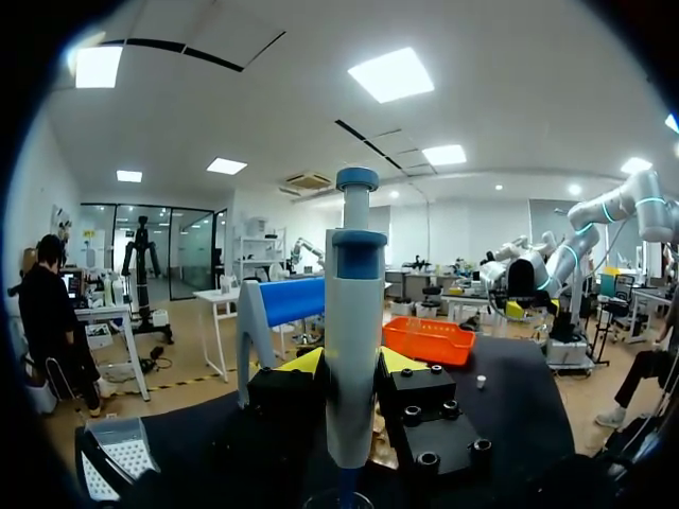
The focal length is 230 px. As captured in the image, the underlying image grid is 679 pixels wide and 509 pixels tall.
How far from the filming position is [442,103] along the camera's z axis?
1698 millimetres

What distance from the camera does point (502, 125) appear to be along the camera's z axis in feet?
5.862

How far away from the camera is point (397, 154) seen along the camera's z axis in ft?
9.939

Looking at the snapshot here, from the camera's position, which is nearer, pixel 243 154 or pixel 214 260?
pixel 243 154

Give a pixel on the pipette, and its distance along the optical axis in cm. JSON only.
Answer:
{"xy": [353, 340], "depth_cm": 7.5}

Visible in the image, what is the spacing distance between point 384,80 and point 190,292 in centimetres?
580.6

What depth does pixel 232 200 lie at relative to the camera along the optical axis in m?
4.452

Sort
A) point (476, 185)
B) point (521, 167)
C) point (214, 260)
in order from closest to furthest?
point (521, 167) → point (476, 185) → point (214, 260)

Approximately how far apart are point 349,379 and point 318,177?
4.366 meters

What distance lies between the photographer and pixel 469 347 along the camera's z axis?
0.532 m

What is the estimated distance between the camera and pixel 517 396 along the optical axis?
1.132 feet

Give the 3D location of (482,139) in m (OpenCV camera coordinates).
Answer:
(1.721, -1.640, 2.214)

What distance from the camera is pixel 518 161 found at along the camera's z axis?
252.0 centimetres

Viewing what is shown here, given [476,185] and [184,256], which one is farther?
[184,256]

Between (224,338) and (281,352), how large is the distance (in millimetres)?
934

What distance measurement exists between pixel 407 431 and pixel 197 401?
1.880 m

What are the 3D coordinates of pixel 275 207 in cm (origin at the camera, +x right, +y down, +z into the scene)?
(-184.7, -144.8, 525.9)

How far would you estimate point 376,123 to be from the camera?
2.251 metres
